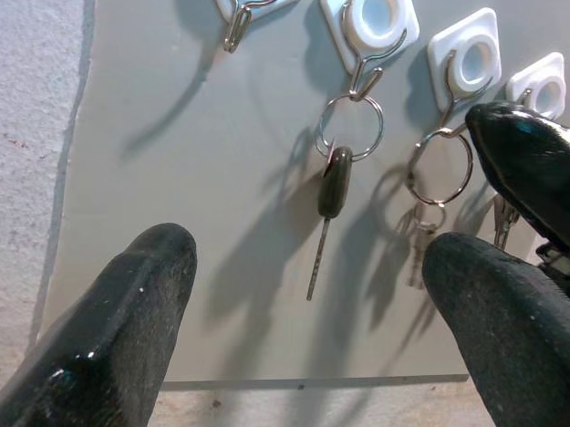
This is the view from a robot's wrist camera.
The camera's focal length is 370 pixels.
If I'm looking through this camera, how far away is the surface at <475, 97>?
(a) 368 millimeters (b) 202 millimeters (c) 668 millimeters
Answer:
(b) 202 millimeters
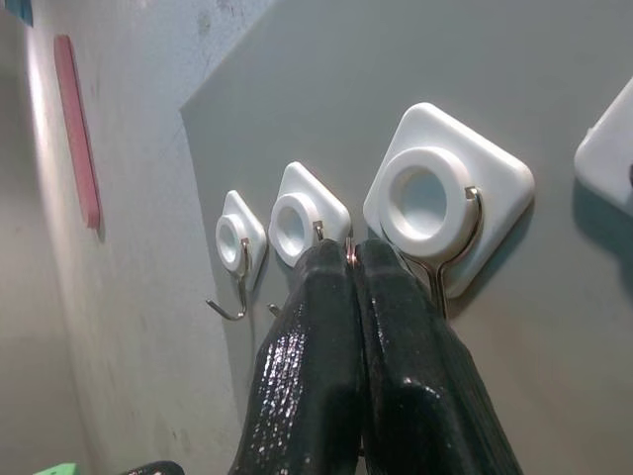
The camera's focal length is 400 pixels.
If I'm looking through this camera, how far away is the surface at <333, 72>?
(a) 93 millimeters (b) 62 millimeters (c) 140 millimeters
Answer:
(c) 140 millimeters
